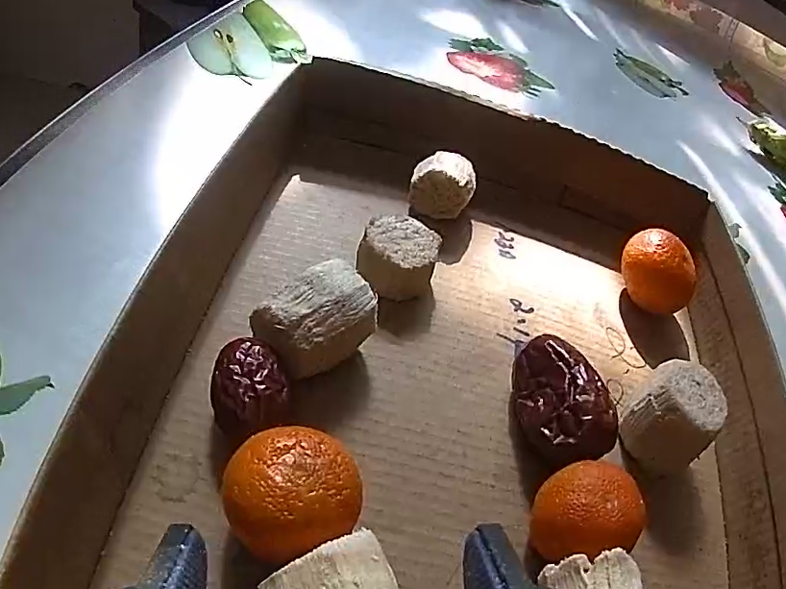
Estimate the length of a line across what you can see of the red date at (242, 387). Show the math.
Actual size: about 2.1 cm
Edge pixels: (210, 401), (284, 370)
Apparent size = sqrt((284 - 210)^2 + (401 - 370)^2) = 80 px
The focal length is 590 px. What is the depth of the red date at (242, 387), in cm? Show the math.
Distance from the camera = focal length * actual size / apparent size = 590 * 2.1 / 80 = 15.5 cm
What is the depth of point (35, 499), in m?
0.11
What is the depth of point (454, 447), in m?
0.17
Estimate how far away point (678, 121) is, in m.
0.37
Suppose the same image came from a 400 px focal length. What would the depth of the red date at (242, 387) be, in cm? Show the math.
Distance from the camera = focal length * actual size / apparent size = 400 * 2.1 / 80 = 10.5 cm
